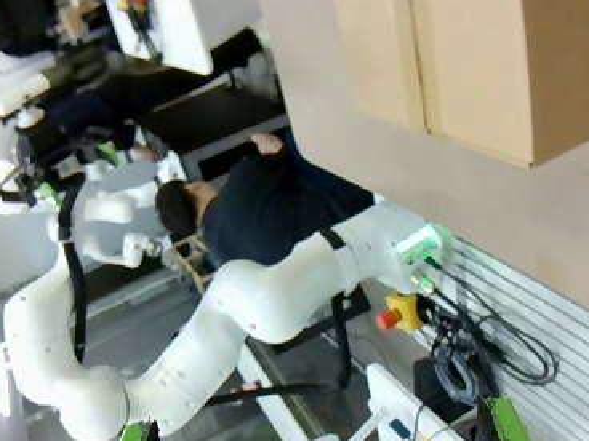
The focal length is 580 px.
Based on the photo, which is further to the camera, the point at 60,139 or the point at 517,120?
the point at 60,139

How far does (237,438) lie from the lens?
12.627 feet

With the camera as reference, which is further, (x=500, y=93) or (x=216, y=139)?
(x=216, y=139)

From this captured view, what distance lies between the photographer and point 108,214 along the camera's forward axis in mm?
2699

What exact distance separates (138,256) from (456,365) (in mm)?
2068

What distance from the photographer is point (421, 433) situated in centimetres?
116.7

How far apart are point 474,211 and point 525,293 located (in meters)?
0.271

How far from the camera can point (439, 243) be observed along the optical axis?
3.356 ft

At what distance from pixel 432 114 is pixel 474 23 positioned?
0.360 ft

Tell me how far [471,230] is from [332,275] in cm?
31.9

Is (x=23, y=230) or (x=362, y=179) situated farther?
(x=23, y=230)

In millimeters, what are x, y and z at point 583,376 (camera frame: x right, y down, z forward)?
(449, 232, 806)

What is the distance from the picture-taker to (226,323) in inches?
37.54

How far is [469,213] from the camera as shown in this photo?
69.1 cm

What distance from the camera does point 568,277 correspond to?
1.868 feet

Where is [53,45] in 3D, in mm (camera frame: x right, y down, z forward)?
(-2387, -1804, 5357)

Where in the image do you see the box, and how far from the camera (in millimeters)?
(471, 15), 408 millimeters

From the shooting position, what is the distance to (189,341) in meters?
0.938
